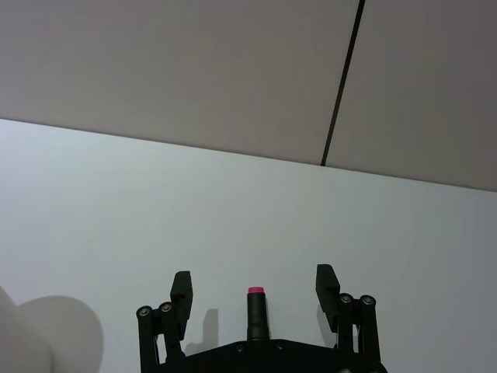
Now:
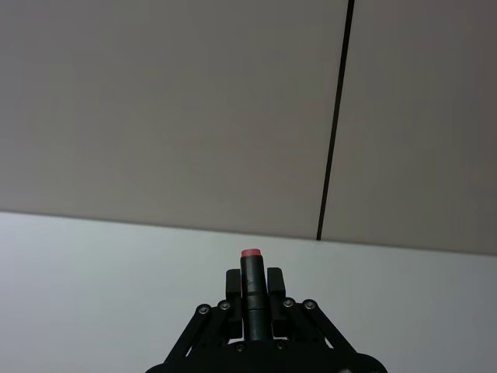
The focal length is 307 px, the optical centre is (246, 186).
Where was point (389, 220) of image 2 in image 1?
[395, 149]
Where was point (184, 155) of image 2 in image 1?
[194, 69]
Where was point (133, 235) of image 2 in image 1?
[142, 152]
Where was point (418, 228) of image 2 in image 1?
[423, 159]
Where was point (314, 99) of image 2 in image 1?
[333, 11]
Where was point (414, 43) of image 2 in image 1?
out of view
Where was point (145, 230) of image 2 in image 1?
[154, 147]
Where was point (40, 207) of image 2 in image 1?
[51, 121]
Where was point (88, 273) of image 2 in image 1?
[101, 184]
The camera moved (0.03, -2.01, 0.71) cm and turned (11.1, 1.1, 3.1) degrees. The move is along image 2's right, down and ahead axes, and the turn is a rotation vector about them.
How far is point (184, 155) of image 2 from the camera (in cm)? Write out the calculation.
Same point in image 1: (194, 69)
Lens distortion: small
With the camera's turn undone = (194, 69) rotated by (-11.1, -1.1, -3.1) degrees = (186, 136)
Parallax in y = 136 - 155 = -19 px
Pixels from centre = 136 - 186 = -50 px
Depth = (focal length · move down - pixels from centre · move ahead) / parallax = (307 · (-2.01) - (-50) · 0.71) / (-19) = (-617.07 - (-35.5)) / (-19) = -581.57 / (-19) = 30.6 cm
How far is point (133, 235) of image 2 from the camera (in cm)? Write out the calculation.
Same point in image 1: (142, 152)
Lens distortion: small
With the camera's turn undone = (142, 152) rotated by (-11.1, -1.1, -3.1) degrees = (135, 217)
Parallax in y = 217 - 235 = -18 px
Pixels from centre = 217 - 186 = 31 px
Depth = (focal length · move down - pixels from centre · move ahead) / parallax = (307 · (-2.01) - 31 · 0.71) / (-18) = (-617.07 - 22.01) / (-18) = -639.08 / (-18) = 35.5 cm
